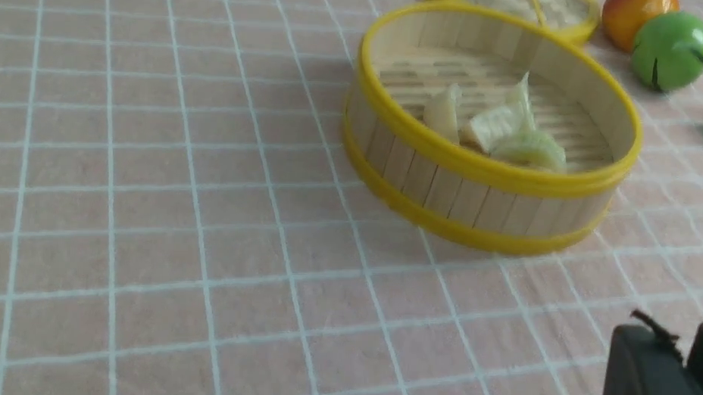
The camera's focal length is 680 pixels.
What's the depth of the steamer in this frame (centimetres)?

43.1

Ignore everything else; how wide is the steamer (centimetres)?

19.6

